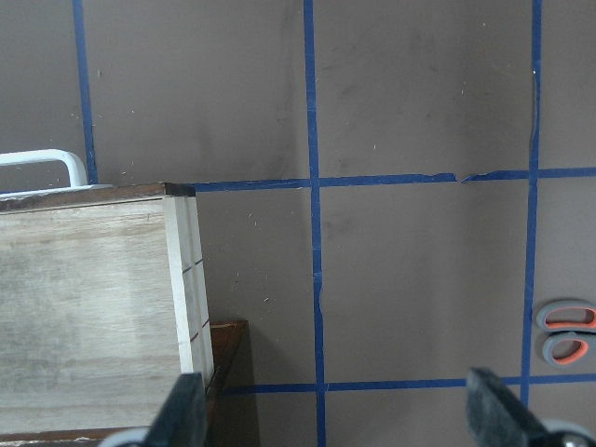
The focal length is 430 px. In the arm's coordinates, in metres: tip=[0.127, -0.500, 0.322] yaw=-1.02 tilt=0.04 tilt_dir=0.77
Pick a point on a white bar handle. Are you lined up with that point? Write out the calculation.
White bar handle: pixel (77, 174)
Spot straight below the gripper: (315, 256)
Error right in the image ≈ -0.181 m
Error up in the image ≈ 0.089 m
Image right, in the arm's axes = (cos(yaw), sin(yaw)) = (cos(-1.02), sin(-1.02)) = (0.523, -0.852)
Image up, in the arm's axes = (-sin(yaw), cos(yaw)) = (0.852, 0.523)
Move = error right · image right + error up · image up = -0.181 · (0.523, -0.852) + 0.089 · (0.852, 0.523) = (-0.019, 0.201) m
New position = tip + move = (0.127, -0.500) + (-0.019, 0.201) = (0.108, -0.299) m
Length of the move = √((-0.019)² + 0.201²) = 0.202 m
Lined up (within 0.02 m)? 0.202 ≥ 0.02, so no
